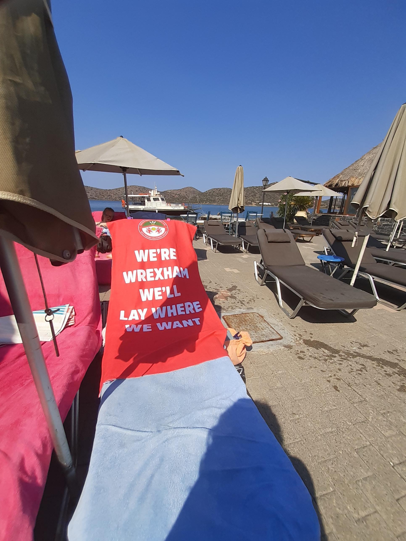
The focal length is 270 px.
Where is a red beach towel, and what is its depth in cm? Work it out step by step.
Pixel: (157, 302)
Opposite edges: (151, 219), (161, 372)
Apparent size = sqrt((161 - 151)**2 + (372 - 219)**2) = 153 px
Real size ~ 112.3 cm
Depth = focal length * real size / apparent size = 270 * 112.3 / 153 = 198.2 cm
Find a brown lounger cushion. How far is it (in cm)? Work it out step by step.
Pixel: (323, 288)
Opposite edges: (268, 269), (373, 305)
Apparent size = sqrt((373 - 268)**2 + (305 - 269)**2) = 111 px
Real size ~ 101.4 cm
Depth = focal length * real size / apparent size = 270 * 101.4 / 111 = 246.6 cm
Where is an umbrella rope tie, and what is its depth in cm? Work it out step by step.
Pixel: (47, 308)
Opposite edges: (35, 254), (58, 356)
Apparent size = sqrt((58 - 35)**2 + (356 - 254)**2) = 105 px
Real size ~ 42.4 cm
Depth = focal length * real size / apparent size = 270 * 42.4 / 105 = 109.0 cm
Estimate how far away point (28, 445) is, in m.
1.096
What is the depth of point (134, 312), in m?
1.950
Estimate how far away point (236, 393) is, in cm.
142.6
